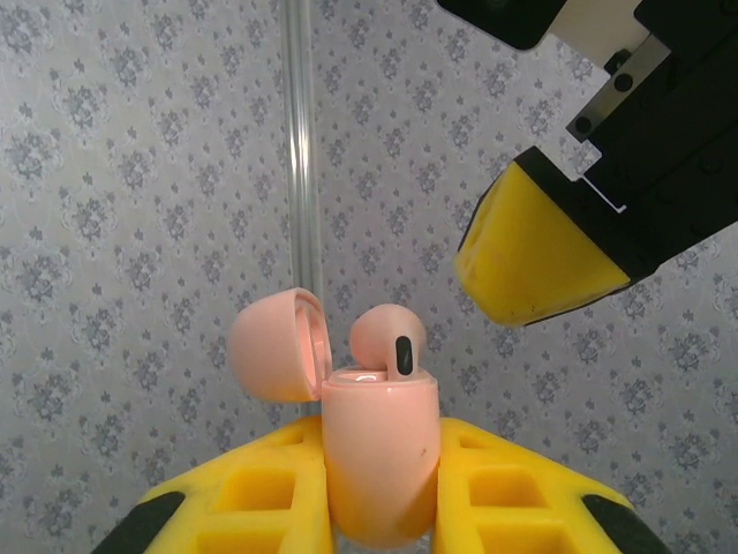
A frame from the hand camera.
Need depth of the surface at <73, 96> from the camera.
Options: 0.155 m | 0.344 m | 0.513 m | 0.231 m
0.513 m
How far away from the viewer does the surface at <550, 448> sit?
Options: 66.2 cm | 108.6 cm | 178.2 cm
66.2 cm
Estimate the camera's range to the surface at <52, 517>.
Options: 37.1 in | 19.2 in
19.2 in
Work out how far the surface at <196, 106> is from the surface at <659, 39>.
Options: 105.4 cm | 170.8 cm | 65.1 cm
65.1 cm
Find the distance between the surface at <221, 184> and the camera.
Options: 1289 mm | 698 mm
698 mm
